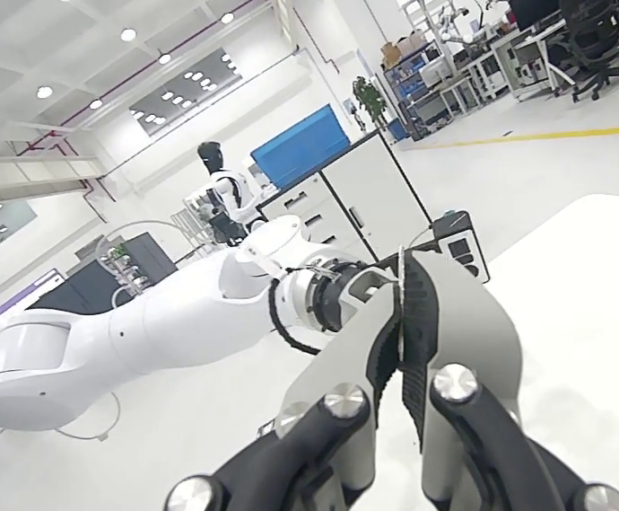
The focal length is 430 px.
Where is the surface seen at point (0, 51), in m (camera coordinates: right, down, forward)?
(-3.143, -2.087, 4.832)

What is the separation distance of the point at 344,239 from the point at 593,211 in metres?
1.643

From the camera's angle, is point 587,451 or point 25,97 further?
point 25,97

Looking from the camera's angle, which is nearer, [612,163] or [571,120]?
[612,163]

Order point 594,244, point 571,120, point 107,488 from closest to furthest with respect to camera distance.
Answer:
point 594,244 → point 107,488 → point 571,120

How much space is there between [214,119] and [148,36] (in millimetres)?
1295

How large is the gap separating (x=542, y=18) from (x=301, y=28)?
347.9 centimetres

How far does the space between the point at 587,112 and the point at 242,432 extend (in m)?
3.716

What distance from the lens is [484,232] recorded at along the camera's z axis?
8.665 ft

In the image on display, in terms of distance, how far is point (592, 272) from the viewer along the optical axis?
434 mm

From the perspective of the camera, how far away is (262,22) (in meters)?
6.573

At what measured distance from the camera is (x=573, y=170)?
2.649 m

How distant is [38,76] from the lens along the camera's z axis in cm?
551.8

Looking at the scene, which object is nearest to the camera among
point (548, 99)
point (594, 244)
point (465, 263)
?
point (465, 263)

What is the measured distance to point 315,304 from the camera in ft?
1.207

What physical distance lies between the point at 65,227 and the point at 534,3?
20.758ft

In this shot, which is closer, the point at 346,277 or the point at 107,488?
the point at 346,277

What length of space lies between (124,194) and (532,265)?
6800 millimetres

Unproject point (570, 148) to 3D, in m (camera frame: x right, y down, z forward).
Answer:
(1.966, -0.816, 2.982)

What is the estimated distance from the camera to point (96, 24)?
5347 millimetres

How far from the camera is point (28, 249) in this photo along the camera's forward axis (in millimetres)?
6137

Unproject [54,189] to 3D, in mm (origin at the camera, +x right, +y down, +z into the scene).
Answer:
(-3388, -881, 6317)

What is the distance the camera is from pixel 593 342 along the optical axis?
35.3cm
